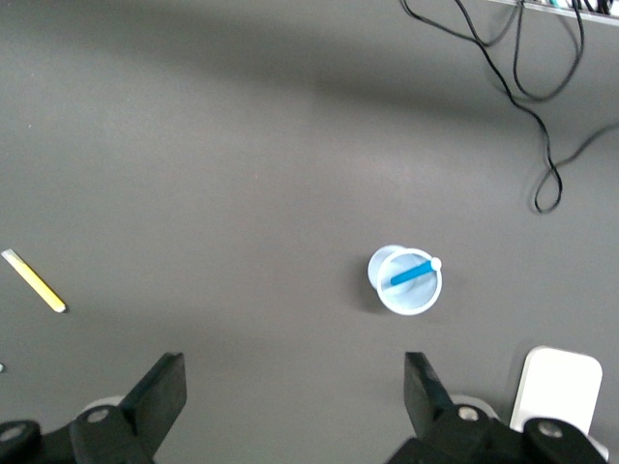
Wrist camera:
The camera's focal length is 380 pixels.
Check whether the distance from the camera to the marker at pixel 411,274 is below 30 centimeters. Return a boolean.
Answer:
false
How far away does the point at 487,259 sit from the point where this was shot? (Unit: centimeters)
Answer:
61 centimeters
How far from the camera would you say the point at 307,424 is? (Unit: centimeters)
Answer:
62 centimeters
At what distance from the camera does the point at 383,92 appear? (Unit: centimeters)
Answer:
59 centimeters
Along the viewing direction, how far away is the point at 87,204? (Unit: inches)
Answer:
24 inches
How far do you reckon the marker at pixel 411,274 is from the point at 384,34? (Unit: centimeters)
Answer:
38 centimeters
